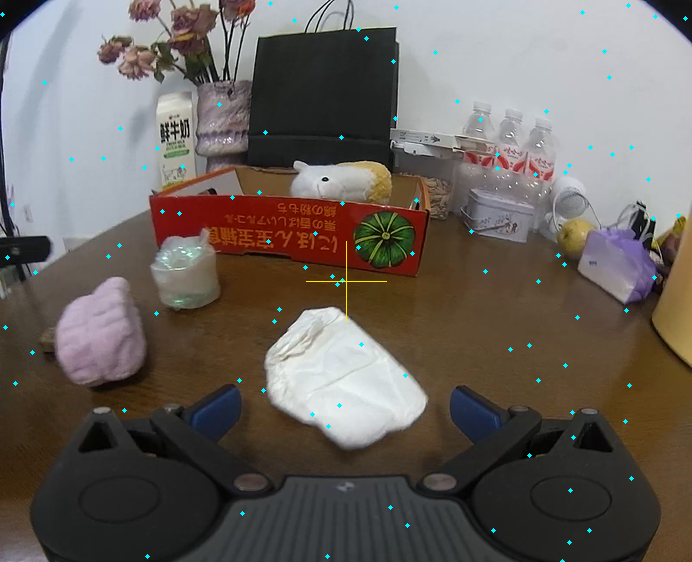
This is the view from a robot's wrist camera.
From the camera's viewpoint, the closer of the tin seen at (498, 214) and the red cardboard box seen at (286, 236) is the red cardboard box.
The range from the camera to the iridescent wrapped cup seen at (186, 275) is 0.226 m.
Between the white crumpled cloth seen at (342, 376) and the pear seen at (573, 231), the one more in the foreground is the white crumpled cloth.
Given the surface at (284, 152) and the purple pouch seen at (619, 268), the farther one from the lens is the surface at (284, 152).
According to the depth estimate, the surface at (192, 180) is 0.403 m from the camera.
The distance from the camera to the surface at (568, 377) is 0.205 m.
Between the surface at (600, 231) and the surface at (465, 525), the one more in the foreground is the surface at (465, 525).
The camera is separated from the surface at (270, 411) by 0.174 m.
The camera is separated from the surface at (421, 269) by 0.342 m.
